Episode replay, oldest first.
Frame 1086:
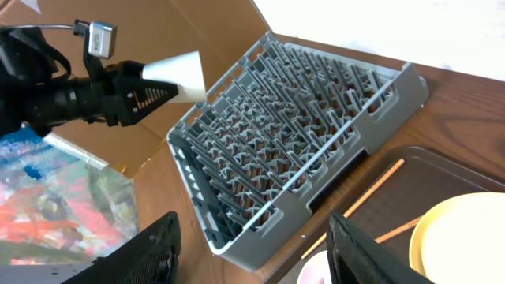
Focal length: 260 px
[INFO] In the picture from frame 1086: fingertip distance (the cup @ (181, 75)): 31 cm
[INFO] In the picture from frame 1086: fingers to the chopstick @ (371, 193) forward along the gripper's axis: 28 cm
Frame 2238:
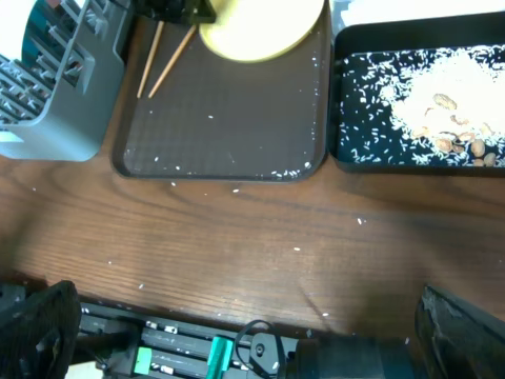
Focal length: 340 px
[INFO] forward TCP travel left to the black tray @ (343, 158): 30 cm
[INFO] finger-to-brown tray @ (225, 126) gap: 38 cm
